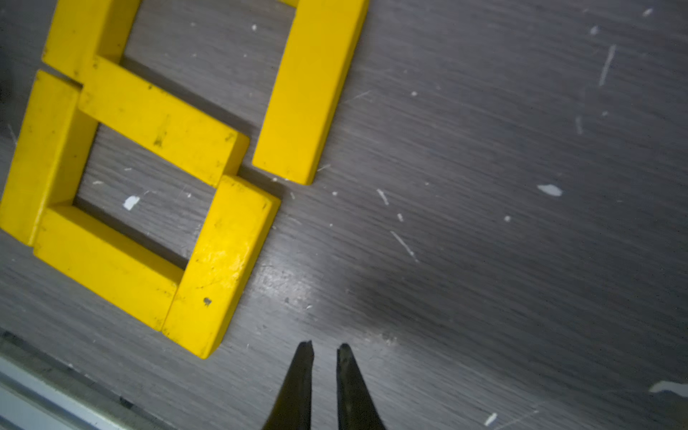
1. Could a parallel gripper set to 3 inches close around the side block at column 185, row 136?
Yes.
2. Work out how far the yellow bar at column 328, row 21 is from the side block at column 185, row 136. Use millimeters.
87 millimeters.
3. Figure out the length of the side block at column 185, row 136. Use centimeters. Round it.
9 centimeters.
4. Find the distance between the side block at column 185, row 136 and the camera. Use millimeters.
123 millimeters.
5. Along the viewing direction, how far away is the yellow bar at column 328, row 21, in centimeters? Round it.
11 centimeters.
